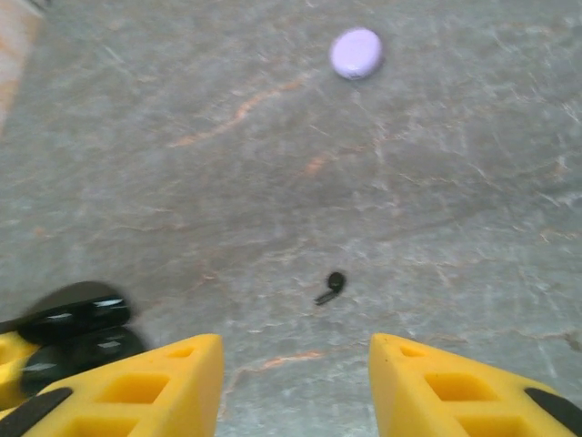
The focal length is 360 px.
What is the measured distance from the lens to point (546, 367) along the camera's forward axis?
9.21 inches

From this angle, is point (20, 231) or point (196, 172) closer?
point (196, 172)

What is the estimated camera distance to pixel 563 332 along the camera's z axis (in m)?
0.24

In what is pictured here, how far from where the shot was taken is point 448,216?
0.28 meters

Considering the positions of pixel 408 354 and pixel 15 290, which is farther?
pixel 15 290

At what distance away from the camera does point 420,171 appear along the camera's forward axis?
0.30 meters

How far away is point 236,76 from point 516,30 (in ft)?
0.91

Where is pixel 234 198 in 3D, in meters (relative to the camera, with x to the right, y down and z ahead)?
(-0.061, -0.017, 0.362)

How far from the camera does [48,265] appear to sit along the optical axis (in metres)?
0.44

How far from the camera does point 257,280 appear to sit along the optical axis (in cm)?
32.7

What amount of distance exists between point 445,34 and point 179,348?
0.36 meters

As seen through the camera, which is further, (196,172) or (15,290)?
(15,290)

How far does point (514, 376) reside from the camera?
68 mm

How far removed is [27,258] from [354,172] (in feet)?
1.41

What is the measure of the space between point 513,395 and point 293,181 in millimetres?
292

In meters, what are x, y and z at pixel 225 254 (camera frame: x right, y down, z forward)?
(-0.068, 0.038, 0.348)

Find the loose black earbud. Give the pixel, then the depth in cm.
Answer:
(331, 286), 30.1 cm

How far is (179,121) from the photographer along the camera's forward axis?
42.2 cm
